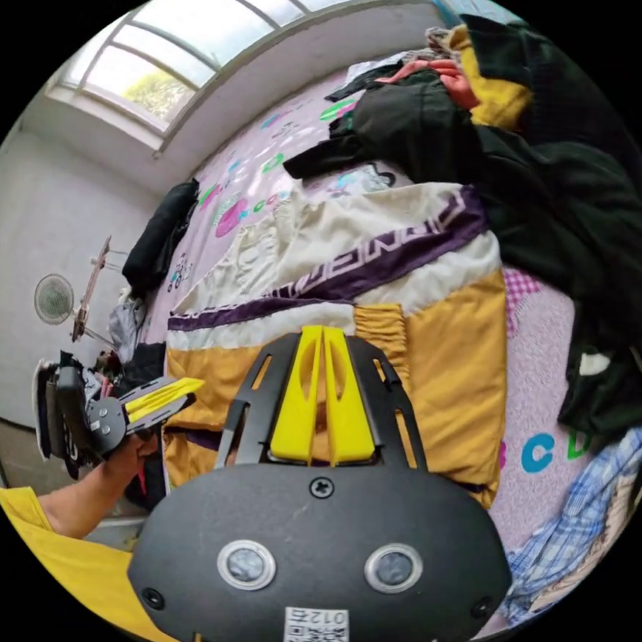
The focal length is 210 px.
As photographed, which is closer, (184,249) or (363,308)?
(363,308)

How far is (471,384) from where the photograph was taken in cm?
13.8

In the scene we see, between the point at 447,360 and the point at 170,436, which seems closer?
the point at 447,360

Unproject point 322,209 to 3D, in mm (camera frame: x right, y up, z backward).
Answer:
(2, 161, -276)

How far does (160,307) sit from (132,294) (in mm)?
413

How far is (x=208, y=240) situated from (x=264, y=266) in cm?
34.7

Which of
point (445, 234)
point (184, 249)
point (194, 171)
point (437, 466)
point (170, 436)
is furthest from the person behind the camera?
point (194, 171)

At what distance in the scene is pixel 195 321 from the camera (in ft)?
1.23

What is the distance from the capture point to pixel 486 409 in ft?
0.41

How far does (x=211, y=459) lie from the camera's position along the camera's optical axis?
26.3cm

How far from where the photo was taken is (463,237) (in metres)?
0.16

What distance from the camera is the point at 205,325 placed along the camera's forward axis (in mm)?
348

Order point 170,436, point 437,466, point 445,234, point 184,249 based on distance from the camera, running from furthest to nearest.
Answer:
point 184,249 > point 170,436 > point 445,234 > point 437,466

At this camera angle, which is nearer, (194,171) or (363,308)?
(363,308)

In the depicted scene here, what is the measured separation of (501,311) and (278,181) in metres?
0.50

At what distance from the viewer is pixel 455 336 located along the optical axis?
6.14 inches

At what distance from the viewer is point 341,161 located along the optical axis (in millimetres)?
307

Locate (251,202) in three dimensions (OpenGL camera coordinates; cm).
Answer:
(-17.5, 30.0, -45.7)

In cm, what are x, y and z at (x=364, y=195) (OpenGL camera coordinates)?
(5.9, 16.8, -24.6)

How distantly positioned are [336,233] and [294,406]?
0.23 metres

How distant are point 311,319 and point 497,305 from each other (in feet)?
0.62

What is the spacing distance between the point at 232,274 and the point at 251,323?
13.7cm

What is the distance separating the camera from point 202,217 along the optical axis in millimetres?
663
